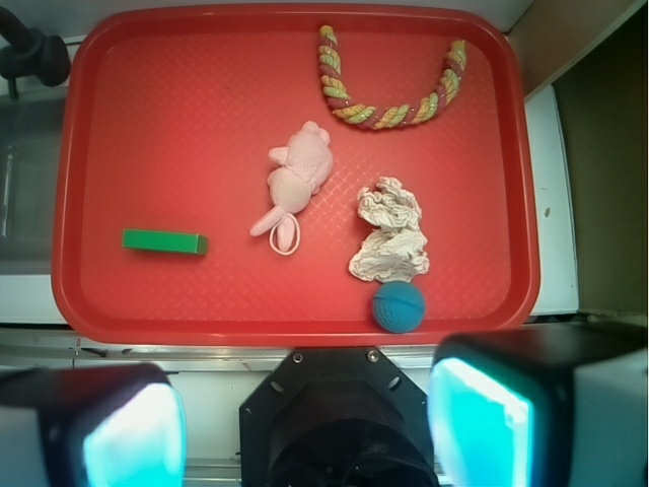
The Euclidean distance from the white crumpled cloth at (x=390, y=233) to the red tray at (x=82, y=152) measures 27.7 centimetres.
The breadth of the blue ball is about 4.2 centimetres.
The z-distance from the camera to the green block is 25.6 centimetres.
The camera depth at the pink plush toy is 26.2 centimetres.
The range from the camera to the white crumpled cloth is 27.4 centimetres.
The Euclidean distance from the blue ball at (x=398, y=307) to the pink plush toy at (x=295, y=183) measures 12.8 centimetres.
